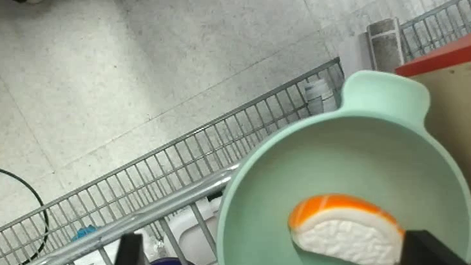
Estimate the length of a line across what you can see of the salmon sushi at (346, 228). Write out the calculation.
Real size ≈ 3.3 cm
Endpoints: (339, 259), (355, 197)
Size in the image = √((355 - 339)² + (259 - 197)²) = 64 px
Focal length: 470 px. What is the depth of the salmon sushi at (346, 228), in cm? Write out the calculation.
Distance from the camera = focal length × real size / size in the image = 470 × 3.3 / 64 = 24.2 cm
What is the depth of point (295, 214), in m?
0.246
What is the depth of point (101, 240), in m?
0.278
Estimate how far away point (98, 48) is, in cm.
93.3
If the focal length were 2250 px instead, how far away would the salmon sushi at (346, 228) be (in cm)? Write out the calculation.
Distance from the camera = focal length × real size / size in the image = 2250 × 3.3 / 64 = 116.0 cm
